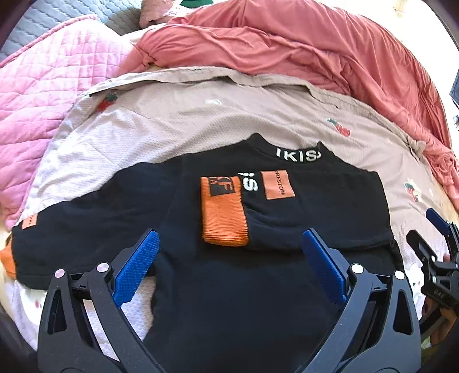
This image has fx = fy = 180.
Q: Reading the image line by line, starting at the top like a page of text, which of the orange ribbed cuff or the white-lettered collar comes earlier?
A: the white-lettered collar
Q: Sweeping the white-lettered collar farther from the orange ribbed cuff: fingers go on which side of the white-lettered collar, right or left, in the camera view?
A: left
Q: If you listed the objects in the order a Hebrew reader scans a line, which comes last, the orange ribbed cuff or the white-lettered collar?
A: the orange ribbed cuff
